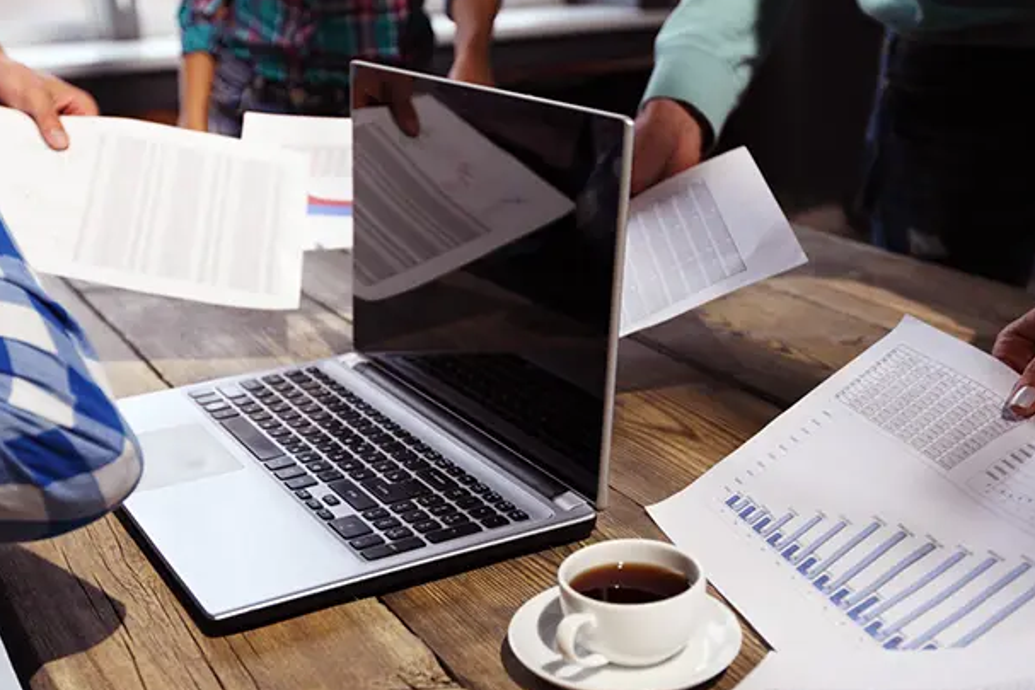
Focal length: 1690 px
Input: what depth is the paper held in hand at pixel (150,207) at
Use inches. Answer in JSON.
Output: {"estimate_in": 51}
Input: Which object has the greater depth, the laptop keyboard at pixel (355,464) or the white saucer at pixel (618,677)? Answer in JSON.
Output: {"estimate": "laptop keyboard"}
